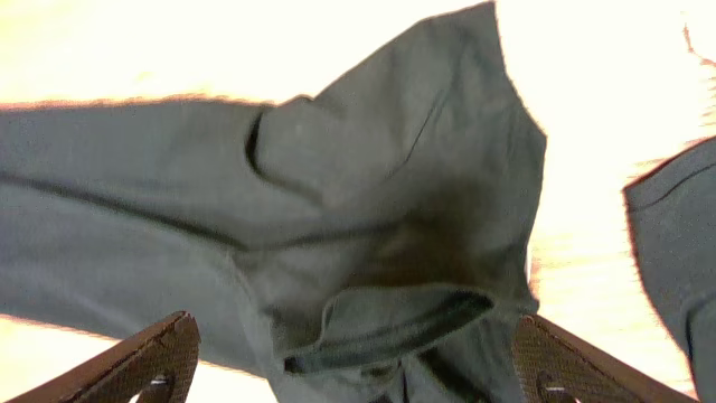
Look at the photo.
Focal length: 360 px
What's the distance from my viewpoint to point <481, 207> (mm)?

249 millimetres

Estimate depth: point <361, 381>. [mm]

269 millimetres

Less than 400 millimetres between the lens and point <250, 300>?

yes

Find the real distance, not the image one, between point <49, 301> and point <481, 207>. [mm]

394 millimetres

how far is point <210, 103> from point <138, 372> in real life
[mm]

245 millimetres

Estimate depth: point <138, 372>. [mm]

70 millimetres

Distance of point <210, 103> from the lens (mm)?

279 millimetres

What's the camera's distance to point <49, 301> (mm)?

337 millimetres

